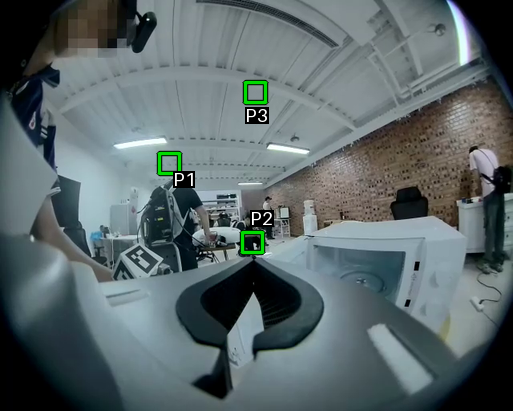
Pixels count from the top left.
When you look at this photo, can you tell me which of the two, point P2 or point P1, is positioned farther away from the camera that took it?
Point P1 is further.
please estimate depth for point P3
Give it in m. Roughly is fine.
It's 1.6 m away.
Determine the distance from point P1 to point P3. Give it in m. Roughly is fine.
My estimate is 3.6 m.
